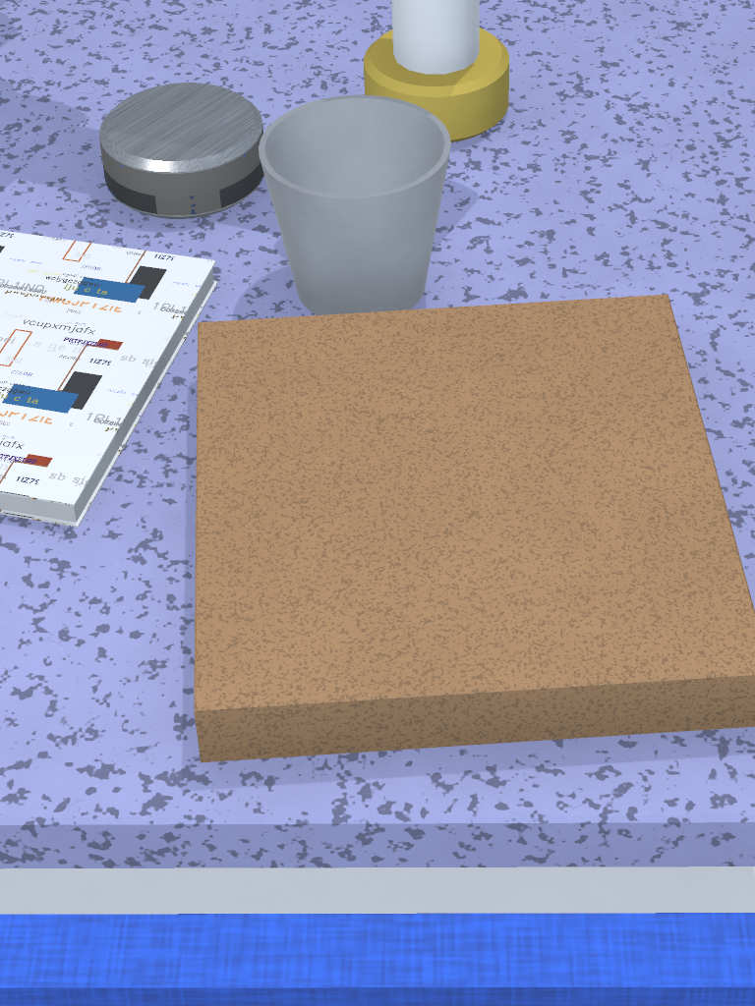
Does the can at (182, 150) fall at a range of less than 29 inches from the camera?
no
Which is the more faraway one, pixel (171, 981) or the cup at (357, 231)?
The cup at (357, 231) is deeper.
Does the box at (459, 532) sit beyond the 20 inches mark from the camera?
yes
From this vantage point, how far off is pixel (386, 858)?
It's 31.4 inches away.
